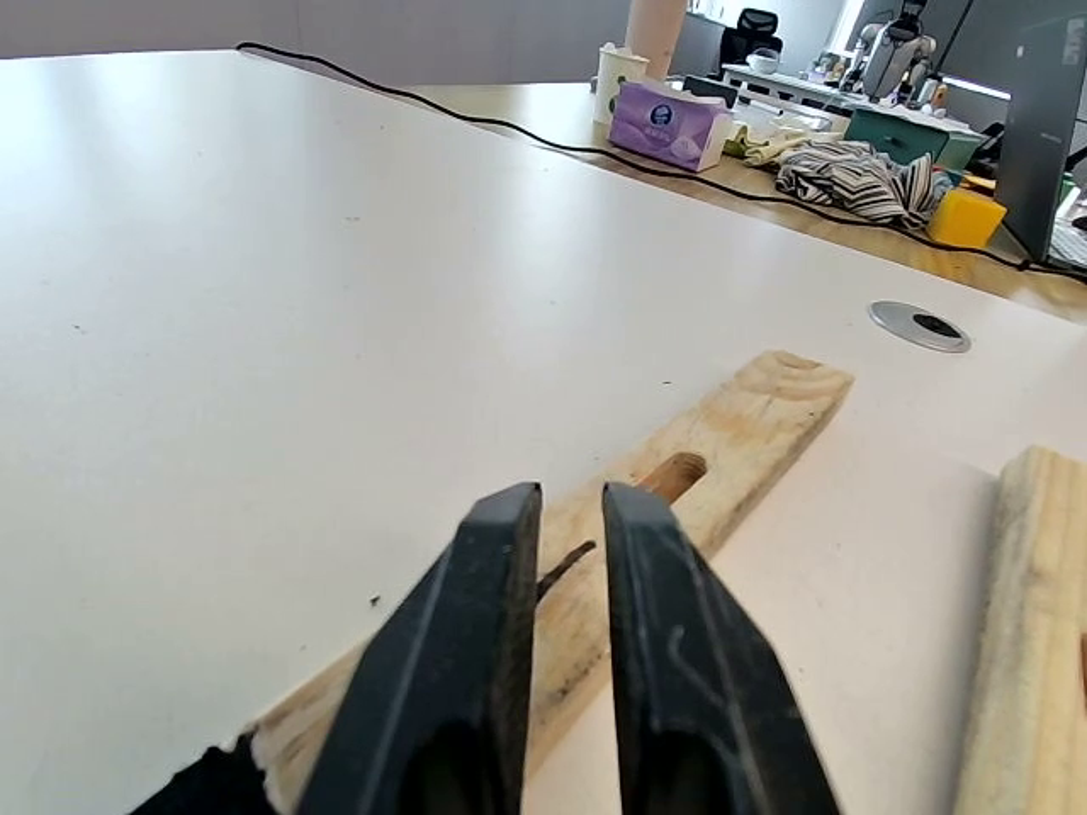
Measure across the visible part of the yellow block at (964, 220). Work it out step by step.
Actual size ~ 6.2 cm
Edges: (939, 206), (992, 235)
Size in the image = sqrt((992 - 939)**2 + (235 - 206)**2) = 60 px
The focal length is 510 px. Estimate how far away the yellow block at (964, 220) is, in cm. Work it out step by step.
Depth = focal length * actual size / size in the image = 510 * 6.2 / 60 = 52.7 cm
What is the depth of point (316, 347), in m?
0.19
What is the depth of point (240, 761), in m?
0.09
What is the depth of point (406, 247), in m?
0.27
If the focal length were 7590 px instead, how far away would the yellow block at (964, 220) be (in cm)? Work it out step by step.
Depth = focal length * actual size / size in the image = 7590 * 6.2 / 60 = 784.3 cm
